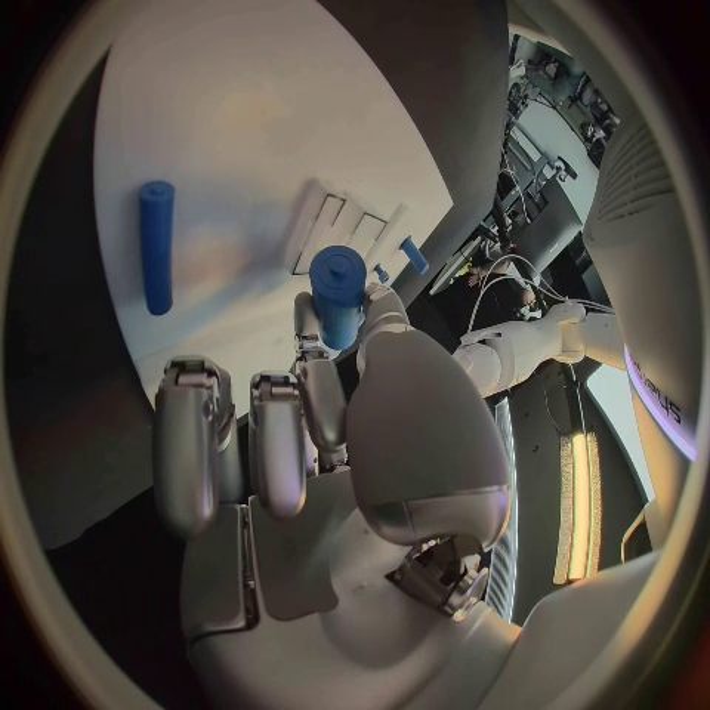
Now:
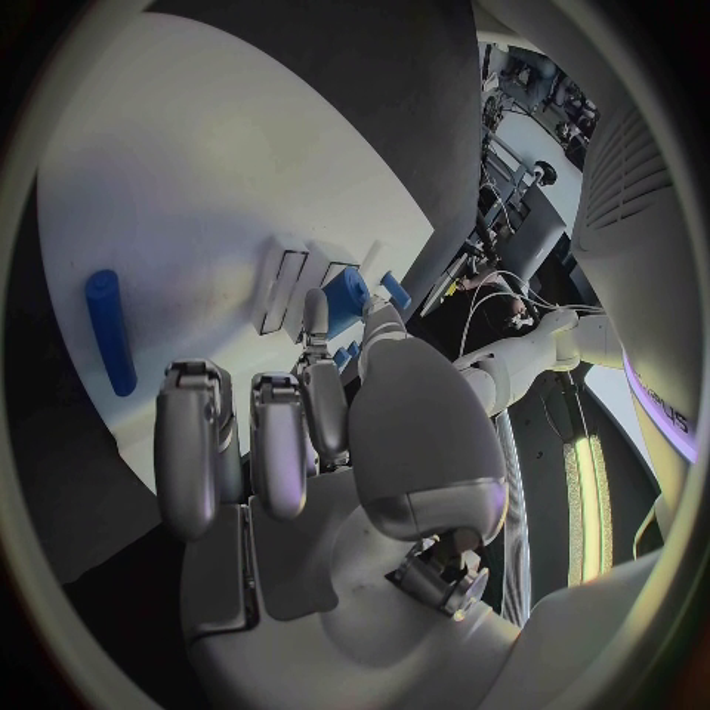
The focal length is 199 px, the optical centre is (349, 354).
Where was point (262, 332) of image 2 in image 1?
[294, 272]
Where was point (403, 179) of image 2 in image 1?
[430, 149]
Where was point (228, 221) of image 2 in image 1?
[279, 158]
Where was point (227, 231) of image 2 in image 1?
[276, 167]
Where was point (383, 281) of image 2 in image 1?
[403, 246]
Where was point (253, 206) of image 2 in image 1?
[303, 149]
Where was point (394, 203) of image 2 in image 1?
[420, 170]
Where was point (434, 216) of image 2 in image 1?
[455, 191]
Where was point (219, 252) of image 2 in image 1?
[267, 186]
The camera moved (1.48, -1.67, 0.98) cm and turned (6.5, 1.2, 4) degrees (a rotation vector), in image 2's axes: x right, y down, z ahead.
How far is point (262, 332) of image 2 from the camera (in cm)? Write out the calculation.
Same point in image 1: (294, 272)
Lens distortion: too large to triangulate
Estimated depth ~ 13.0 cm
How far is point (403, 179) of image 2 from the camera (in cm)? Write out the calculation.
Same point in image 1: (430, 149)
Lens distortion: too large to triangulate
Estimated depth ~ 14.8 cm
